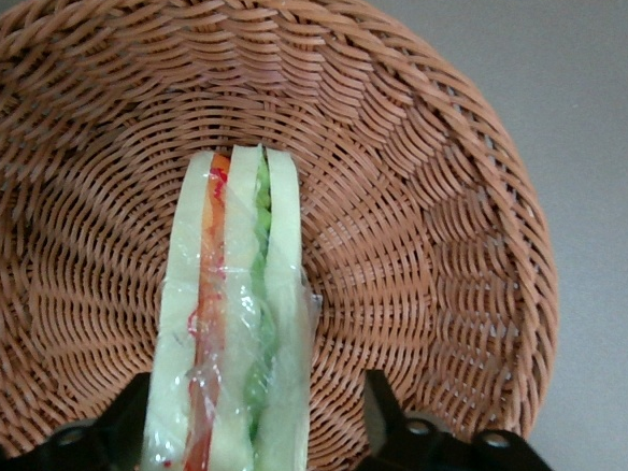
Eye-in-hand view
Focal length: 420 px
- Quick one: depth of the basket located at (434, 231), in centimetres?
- around 20.3 cm
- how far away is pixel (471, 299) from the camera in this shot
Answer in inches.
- around 7.5 in
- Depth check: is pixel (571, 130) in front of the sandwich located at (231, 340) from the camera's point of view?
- no
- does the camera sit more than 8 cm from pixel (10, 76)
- yes
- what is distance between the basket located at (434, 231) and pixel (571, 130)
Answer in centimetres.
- around 9.0 cm
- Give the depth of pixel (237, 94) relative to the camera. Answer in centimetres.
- around 19.9 cm
